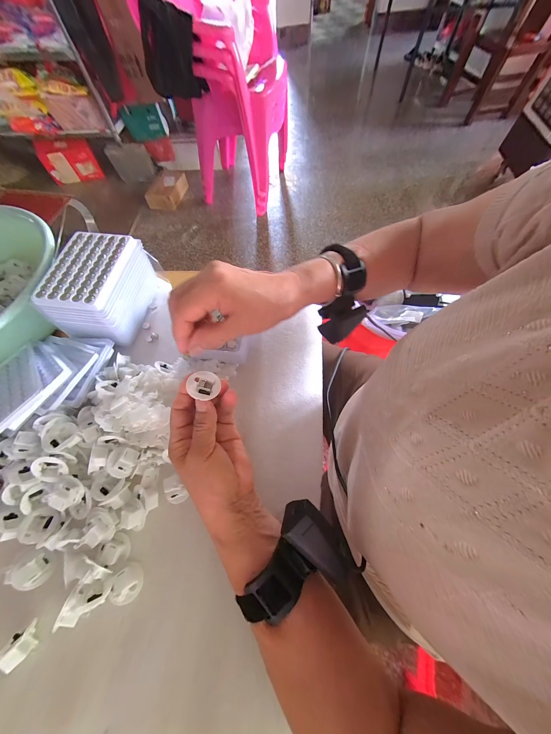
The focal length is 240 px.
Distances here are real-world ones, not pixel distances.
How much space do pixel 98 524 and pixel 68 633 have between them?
89 millimetres

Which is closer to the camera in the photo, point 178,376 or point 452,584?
point 452,584

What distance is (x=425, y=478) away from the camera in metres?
0.18

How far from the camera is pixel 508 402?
16.4 cm

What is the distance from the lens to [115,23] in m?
1.29

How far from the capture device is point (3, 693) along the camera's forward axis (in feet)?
0.66

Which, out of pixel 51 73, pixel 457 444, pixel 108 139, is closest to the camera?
pixel 457 444

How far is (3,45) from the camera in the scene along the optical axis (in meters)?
1.40

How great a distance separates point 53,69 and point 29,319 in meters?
2.20

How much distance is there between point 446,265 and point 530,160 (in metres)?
2.18

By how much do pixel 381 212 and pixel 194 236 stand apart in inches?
46.19

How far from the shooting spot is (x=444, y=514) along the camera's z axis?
0.16 m

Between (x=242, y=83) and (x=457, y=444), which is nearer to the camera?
(x=457, y=444)

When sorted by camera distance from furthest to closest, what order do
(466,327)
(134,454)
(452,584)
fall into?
1. (134,454)
2. (466,327)
3. (452,584)

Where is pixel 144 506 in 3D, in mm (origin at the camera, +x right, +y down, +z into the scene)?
(-142, 151, 263)

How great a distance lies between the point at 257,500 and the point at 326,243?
151.3 cm

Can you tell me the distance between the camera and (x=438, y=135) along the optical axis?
1.88m

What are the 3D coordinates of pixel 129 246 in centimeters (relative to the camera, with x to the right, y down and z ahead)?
(-20.2, -16.7, 33.6)

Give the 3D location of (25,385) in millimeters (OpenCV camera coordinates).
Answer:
(-299, 23, 290)

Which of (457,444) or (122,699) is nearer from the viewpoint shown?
(457,444)

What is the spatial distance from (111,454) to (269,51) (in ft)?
6.86

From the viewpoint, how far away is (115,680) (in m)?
0.21

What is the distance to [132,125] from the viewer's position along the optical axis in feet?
5.50
